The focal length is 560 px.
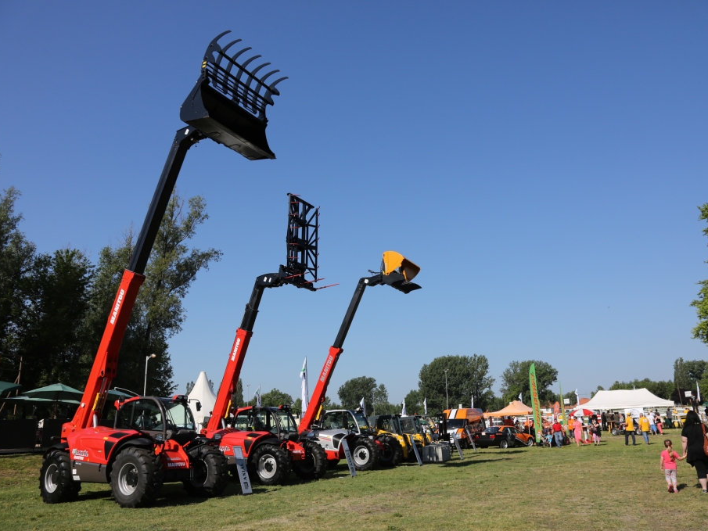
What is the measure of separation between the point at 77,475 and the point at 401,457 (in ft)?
39.6

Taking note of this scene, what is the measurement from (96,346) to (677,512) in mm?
36905

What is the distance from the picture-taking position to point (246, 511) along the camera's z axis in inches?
395

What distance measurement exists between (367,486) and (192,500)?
412 cm

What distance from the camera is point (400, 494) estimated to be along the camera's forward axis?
11855 mm

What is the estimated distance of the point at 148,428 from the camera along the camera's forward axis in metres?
11.7

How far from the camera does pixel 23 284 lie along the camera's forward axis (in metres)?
36.8

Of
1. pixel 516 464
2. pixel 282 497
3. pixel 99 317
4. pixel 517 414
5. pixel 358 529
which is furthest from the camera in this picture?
pixel 517 414

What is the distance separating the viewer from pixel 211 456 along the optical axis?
1186cm

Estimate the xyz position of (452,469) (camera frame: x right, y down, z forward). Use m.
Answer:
(3.08, 6.38, 17.45)

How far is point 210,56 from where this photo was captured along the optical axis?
12174 mm

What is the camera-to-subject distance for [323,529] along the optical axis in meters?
8.21

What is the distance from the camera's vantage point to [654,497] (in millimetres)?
10265

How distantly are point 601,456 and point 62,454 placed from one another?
58.5 feet

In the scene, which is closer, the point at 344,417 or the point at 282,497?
the point at 282,497

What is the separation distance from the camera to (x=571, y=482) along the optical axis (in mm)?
12919

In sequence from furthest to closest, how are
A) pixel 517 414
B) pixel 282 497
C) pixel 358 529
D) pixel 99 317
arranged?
1. pixel 517 414
2. pixel 99 317
3. pixel 282 497
4. pixel 358 529

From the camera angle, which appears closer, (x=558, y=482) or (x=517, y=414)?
(x=558, y=482)

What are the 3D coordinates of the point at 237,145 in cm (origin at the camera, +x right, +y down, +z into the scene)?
(-264, -273, 1280)

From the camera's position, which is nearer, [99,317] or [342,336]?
[342,336]

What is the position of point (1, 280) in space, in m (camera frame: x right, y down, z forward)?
(-21.87, 0.92, 35.42)

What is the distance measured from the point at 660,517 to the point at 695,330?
35.8 metres

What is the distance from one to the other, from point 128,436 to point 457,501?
639 centimetres
